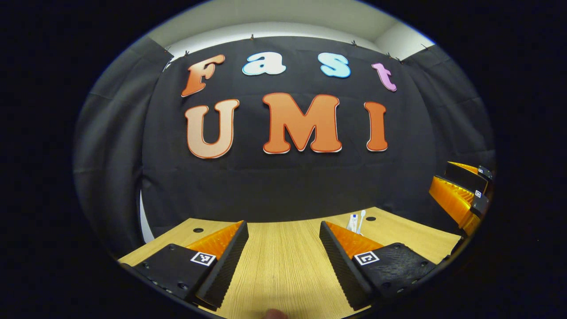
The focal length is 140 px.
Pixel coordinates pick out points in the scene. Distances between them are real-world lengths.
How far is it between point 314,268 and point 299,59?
1.083 metres

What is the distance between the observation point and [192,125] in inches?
23.46

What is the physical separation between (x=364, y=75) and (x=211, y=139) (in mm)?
1027

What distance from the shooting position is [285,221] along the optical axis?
0.667 metres

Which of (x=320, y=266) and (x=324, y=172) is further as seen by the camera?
(x=324, y=172)

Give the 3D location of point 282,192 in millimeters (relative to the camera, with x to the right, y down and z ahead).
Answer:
(1, 160, 651)

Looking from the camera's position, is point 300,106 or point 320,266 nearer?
point 320,266

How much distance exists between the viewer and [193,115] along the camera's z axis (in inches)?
23.32

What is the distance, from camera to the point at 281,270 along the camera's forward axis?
317 millimetres

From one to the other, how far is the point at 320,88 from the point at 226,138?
0.553 m

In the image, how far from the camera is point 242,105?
1.974 ft

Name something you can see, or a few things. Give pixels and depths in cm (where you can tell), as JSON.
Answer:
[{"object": "table", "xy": [283, 266], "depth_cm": 34.0}, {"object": "toothpaste", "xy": [353, 222]}]

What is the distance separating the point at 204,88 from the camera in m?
0.577

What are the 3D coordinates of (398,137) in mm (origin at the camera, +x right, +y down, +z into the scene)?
(717, -177, 643)

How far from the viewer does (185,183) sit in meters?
0.620

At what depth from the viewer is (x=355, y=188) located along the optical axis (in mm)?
675

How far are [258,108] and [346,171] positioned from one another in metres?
0.555
